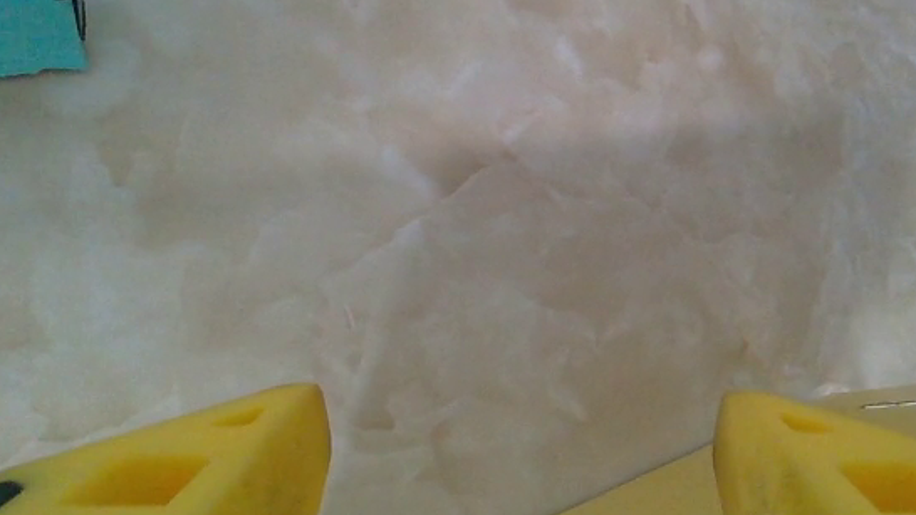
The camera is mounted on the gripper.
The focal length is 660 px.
Relative to my fingers, the teal box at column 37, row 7 is on my left.
The approach depth from the fingertips to the teal box is about 87 mm.
